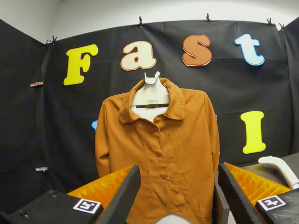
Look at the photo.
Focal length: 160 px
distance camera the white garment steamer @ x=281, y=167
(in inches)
14.9
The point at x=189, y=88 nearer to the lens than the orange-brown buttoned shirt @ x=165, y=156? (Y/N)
N
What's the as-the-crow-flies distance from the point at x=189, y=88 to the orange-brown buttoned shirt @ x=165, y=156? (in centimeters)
58.2
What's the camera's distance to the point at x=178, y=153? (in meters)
0.518
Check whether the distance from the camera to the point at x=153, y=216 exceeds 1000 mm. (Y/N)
N
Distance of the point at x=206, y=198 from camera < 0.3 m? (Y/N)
N
